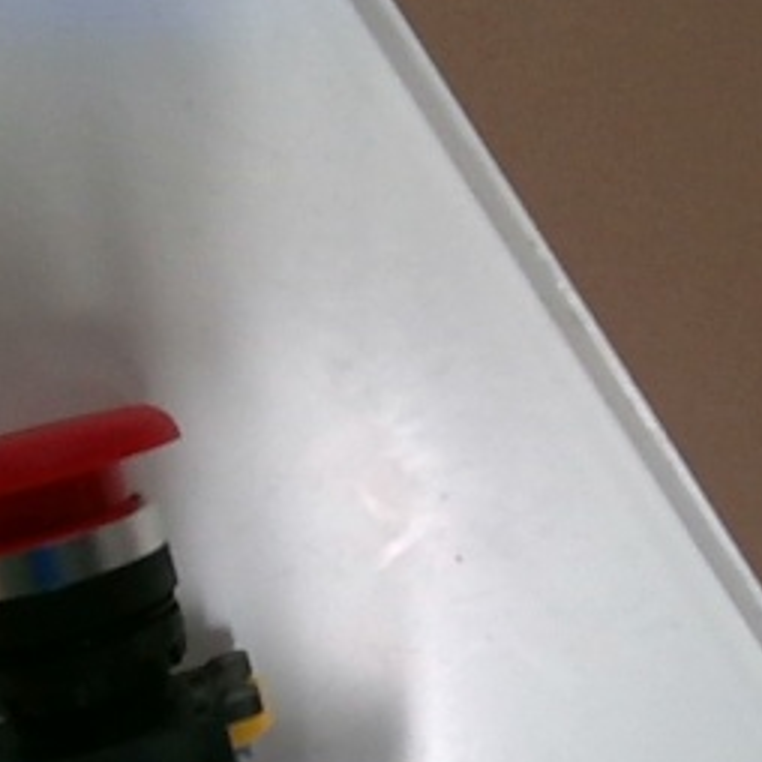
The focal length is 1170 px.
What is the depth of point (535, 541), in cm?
16.9
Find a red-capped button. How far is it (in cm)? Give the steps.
Location: (31, 487)
Opposite edges: (14, 434), (41, 542)
Size in pixels = √((41 - 14)² + (542 - 434)²) = 111 px
Actual size ≈ 1.3 cm
Distance from the camera = focal length · actual size / size in pixels = 1170 · 1.3 / 111 = 13.7 cm
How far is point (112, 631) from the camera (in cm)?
14.0
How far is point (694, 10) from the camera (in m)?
0.306
